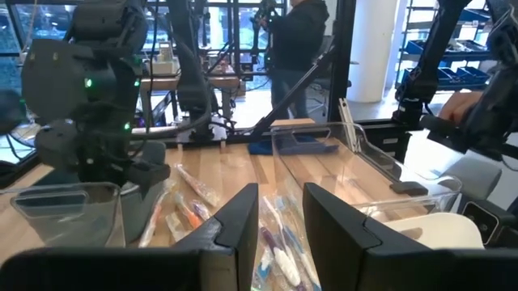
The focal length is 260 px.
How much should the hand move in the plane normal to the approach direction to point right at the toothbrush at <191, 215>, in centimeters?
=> 11.7 cm left / 17.8 cm down
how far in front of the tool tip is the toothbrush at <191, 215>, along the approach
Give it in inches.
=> About 9.6 in
